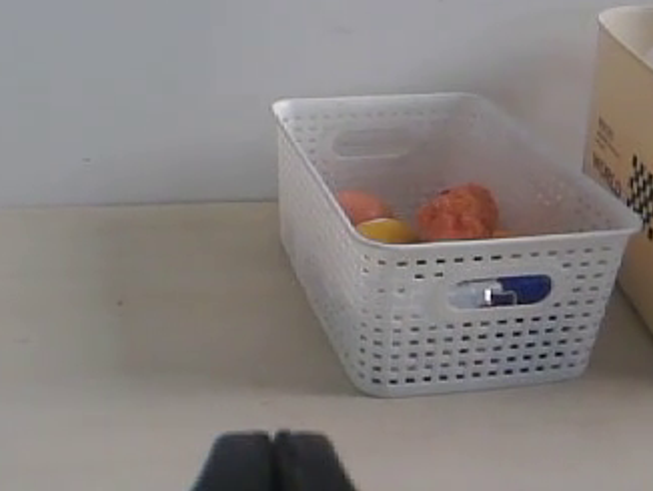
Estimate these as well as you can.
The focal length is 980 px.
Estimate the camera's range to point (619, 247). 48.6 cm
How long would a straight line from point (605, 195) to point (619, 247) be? 4.2 cm
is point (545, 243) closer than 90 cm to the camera yes
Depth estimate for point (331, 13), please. 65.1 cm
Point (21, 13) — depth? 61.2 cm
